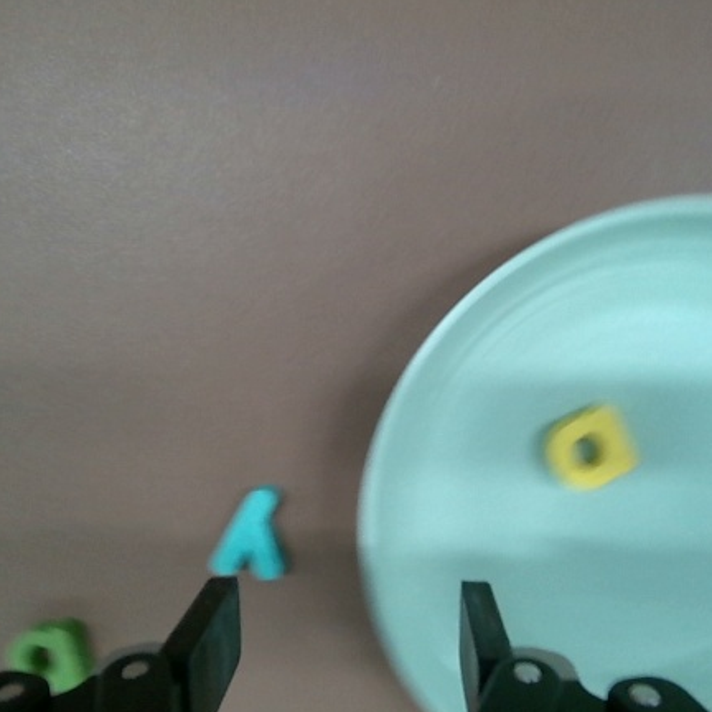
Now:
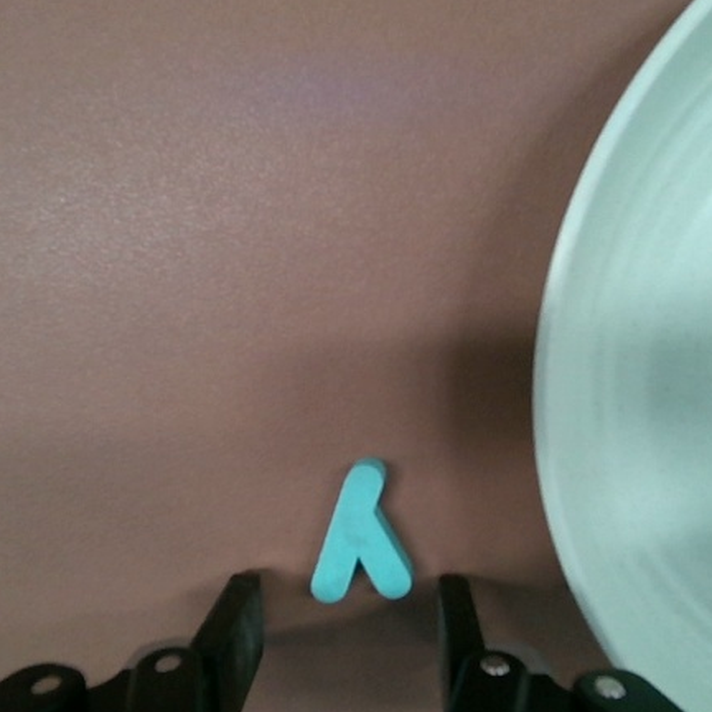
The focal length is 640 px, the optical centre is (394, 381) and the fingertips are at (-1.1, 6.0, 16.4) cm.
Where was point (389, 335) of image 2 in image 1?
[296, 396]
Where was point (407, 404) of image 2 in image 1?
[300, 455]
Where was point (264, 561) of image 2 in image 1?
[177, 539]
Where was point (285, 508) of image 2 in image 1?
[201, 508]
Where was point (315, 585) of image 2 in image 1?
[212, 563]
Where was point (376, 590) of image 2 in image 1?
[255, 573]
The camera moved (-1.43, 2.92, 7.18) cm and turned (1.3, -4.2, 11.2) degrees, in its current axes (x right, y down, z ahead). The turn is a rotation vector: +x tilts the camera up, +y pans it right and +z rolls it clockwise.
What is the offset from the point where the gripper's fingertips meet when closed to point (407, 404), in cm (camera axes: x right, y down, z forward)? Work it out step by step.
Same point in image 1: (300, 455)
Lens distortion: small
Corrected for the turn = (300, 455) rotated by (-1.3, 4.2, -11.2) degrees = (364, 481)
Shift in y = 481 - 404 = 77 px
Pixels from centre = 481 - 381 = 100 px
Depth = (focal length × move down - pixels from centre × move ahead) / shift = (640 × 2.92 - 100 × 7.18) / 77 = (1868.8 - 718) / 77 = 1150.8 / 77 = 14.9 cm
Right of the camera = (x - centre x) × depth / focal length = (407 - 394) × 14.9 / 640 = 0.3 cm
Down from the camera = (y - centre y) × depth / focal length = (404 - 381) × 14.9 / 640 = 0.5 cm
From the fingertips = (right, down, depth) - fingertips = (0.3, 0.5, 14.9) - (-1.1, 6.0, 16.4) = (1.4, -5.5, -1.5) cm
If I closed now, would that point be between the fingertips? no
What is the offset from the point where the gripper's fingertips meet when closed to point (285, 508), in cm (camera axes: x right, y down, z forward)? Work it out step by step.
Same point in image 1: (201, 508)
Lens distortion: small
Corrected for the turn = (201, 508) rotated by (-1.3, 4.2, -11.2) degrees = (279, 551)
Shift in y = 551 - 508 = 43 px
Pixels from centre = 551 - 381 = 170 px
Depth = (focal length × move down - pixels from centre × move ahead) / shift = (640 × 2.92 - 170 × 7.18) / 43 = (1868.8 - 1220.6) / 43 = 648.2 / 43 = 15.1 cm
Right of the camera = (x - centre x) × depth / focal length = (285 - 394) × 15.1 / 640 = -2.6 cm
Down from the camera = (y - centre y) × depth / focal length = (508 - 381) × 15.1 / 640 = 3.0 cm
From the fingertips = (right, down, depth) - fingertips = (-2.6, 3.0, 15.1) - (-1.1, 6.0, 16.4) = (-1.5, -3.0, -1.3) cm
If I closed now, would that point be between the fingertips? no
